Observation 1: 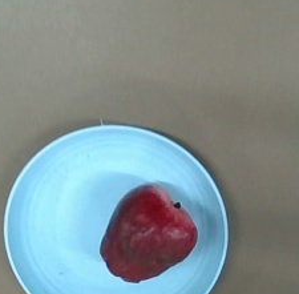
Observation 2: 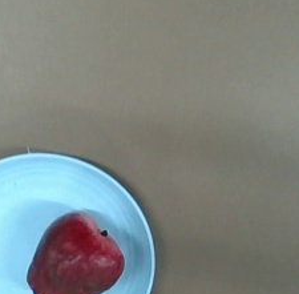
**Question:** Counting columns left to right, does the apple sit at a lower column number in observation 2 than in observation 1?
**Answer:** yes

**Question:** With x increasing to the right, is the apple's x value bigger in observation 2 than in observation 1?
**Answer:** no

